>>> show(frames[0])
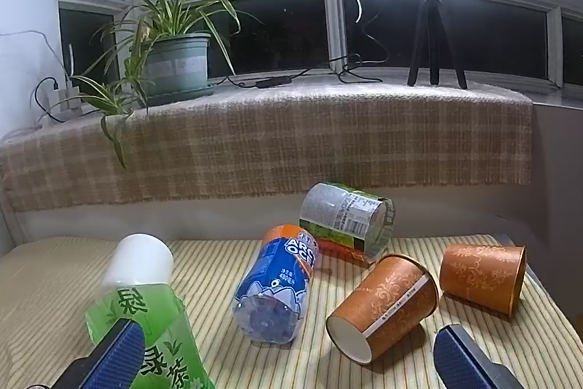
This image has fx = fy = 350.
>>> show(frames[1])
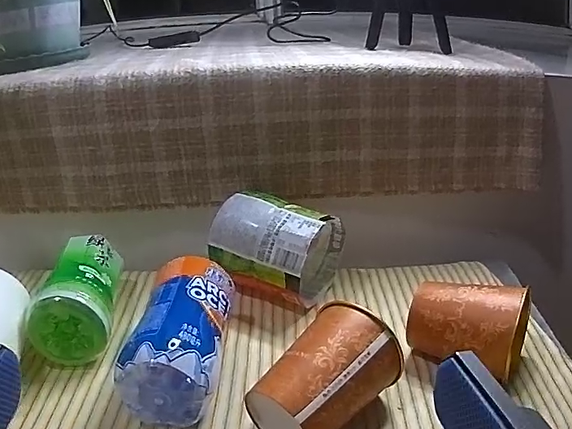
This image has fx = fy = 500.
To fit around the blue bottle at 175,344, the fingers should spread 6.1 cm.
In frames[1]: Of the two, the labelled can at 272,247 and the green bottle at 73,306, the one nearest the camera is the green bottle.
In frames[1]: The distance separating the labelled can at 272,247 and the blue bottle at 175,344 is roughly 13.5 cm.
